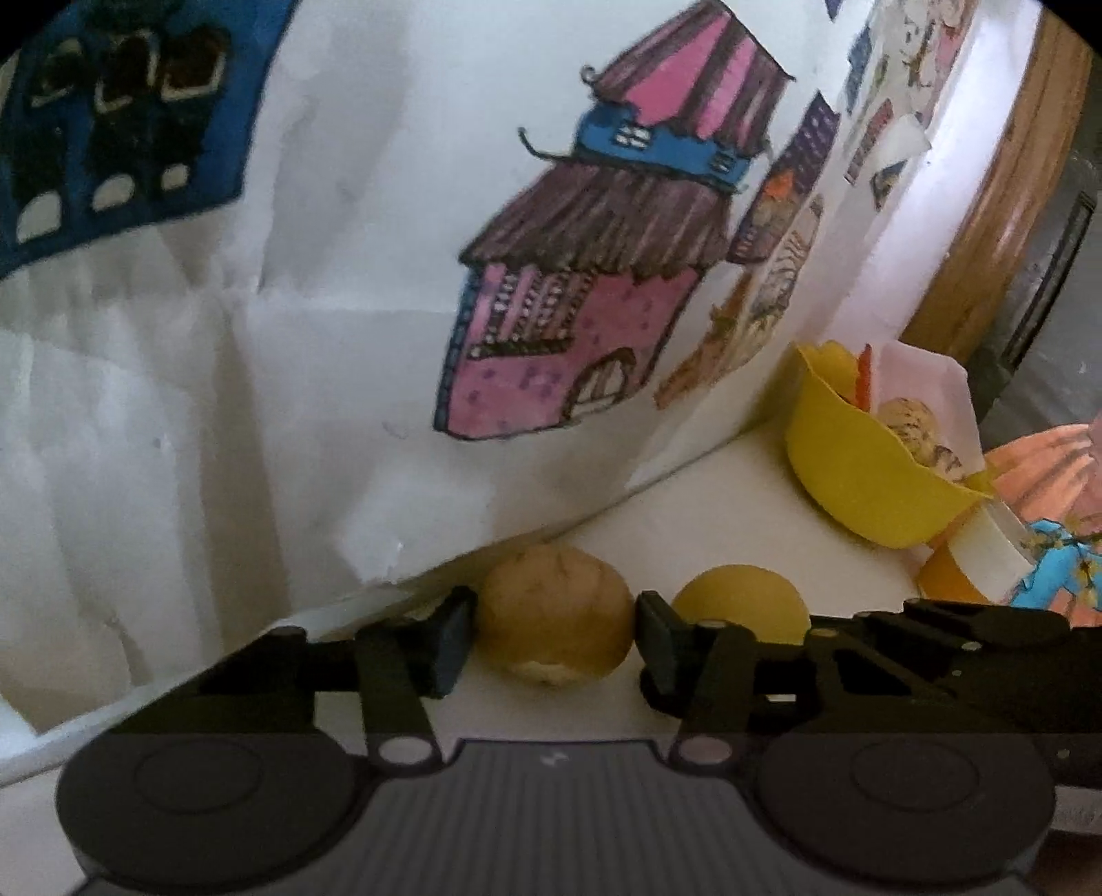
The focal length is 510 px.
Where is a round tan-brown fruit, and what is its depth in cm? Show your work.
Pixel: (556, 611)
Edge pixels: (477, 612), (633, 617)
Size in pixels = √((633 - 477)² + (617 - 612)²) = 156 px
True size ≈ 4.3 cm
Depth = focal length × true size / size in pixels = 510 × 4.3 / 156 = 14.1 cm
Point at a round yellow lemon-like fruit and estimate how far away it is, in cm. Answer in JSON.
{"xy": [755, 598], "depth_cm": 16.7}
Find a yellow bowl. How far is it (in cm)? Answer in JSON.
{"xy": [847, 458], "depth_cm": 32.0}
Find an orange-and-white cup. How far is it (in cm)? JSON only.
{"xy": [981, 564], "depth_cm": 29.5}
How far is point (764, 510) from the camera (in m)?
0.33
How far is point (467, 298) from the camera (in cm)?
8.7
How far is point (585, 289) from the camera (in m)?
0.10
